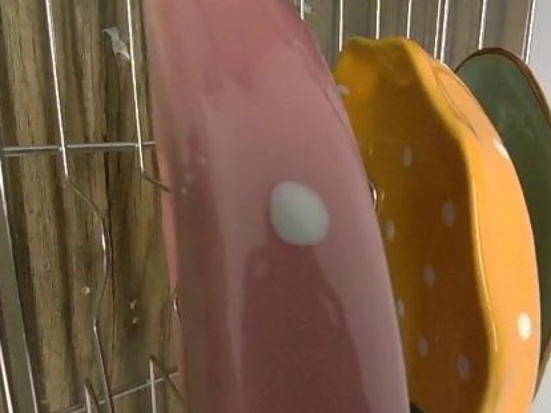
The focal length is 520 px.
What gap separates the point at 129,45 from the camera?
0.238 meters

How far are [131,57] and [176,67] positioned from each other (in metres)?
0.188

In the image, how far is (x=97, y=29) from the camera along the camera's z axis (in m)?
0.228

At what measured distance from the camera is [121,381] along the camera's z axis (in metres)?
0.261

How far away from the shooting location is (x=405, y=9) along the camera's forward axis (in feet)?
1.172

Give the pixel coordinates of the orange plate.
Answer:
(447, 259)

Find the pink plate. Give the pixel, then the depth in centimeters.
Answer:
[274,324], 5.7 centimeters

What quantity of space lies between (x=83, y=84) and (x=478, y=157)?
0.552 ft

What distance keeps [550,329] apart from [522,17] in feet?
1.280

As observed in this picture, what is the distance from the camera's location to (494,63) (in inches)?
9.36

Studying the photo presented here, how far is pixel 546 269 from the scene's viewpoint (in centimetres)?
17.9

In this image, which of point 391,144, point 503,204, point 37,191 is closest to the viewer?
point 503,204

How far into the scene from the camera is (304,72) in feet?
0.237

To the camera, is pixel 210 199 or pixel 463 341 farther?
pixel 463 341

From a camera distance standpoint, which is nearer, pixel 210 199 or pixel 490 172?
pixel 210 199

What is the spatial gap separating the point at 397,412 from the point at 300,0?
273mm

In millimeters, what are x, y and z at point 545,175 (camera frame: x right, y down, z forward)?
(100, -12, 186)

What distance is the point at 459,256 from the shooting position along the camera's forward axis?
134 mm

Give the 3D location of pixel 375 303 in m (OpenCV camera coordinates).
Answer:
(0.012, 0.012, 0.062)
